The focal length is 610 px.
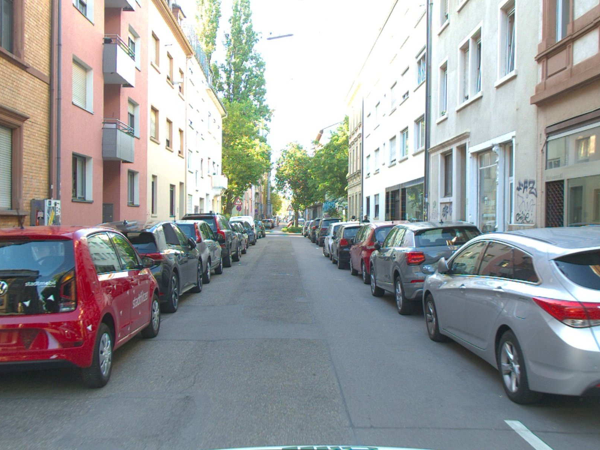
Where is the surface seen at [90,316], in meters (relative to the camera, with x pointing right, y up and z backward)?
(-1.88, -0.78, -5.42)

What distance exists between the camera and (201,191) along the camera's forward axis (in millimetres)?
44235

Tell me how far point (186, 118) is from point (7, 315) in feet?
108

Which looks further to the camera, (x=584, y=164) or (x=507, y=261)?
(x=584, y=164)

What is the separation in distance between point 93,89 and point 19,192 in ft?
20.4

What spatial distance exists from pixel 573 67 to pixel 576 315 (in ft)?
29.1

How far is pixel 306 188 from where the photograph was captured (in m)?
73.7

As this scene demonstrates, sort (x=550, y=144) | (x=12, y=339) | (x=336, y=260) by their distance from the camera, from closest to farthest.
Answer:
1. (x=12, y=339)
2. (x=550, y=144)
3. (x=336, y=260)

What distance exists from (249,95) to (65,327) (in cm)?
7638

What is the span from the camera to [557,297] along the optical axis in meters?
4.82

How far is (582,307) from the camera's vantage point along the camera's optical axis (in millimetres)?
4727

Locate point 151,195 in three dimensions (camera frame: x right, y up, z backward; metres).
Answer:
(-6.86, 1.28, -27.91)

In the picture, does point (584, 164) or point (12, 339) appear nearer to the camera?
point (12, 339)

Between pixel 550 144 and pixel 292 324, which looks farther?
pixel 550 144

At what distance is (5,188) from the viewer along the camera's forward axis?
1378 cm

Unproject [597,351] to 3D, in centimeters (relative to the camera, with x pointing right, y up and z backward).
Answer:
(223, -91, -455)

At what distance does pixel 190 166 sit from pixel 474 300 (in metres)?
34.7

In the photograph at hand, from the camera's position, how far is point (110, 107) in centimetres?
2258

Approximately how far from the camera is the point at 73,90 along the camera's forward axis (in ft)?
57.8

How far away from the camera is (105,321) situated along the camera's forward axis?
576 cm

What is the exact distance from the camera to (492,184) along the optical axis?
18.6 m

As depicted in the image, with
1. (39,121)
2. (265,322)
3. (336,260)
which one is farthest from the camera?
(336,260)

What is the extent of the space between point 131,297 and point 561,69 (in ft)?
33.7
